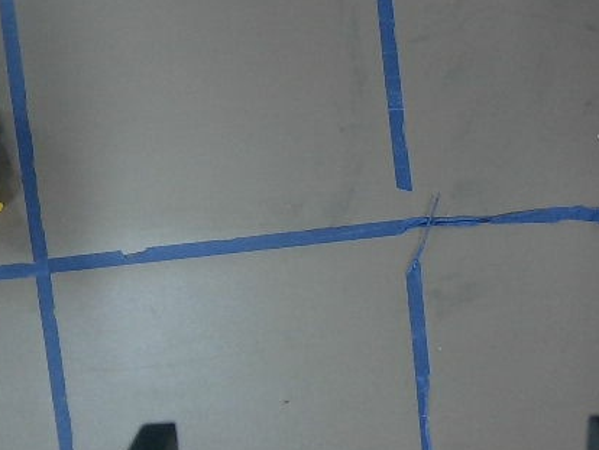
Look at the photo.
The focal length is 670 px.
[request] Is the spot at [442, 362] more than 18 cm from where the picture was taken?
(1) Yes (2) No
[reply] 1
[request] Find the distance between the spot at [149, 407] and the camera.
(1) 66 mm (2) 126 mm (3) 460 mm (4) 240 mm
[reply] 3
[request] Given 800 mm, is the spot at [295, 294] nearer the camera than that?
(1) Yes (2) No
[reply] 1
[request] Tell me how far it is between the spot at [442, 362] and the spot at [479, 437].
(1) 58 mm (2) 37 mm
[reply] 1
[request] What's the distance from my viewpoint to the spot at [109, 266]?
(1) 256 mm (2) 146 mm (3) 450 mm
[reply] 3
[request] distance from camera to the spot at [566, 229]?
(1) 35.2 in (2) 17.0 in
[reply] 2
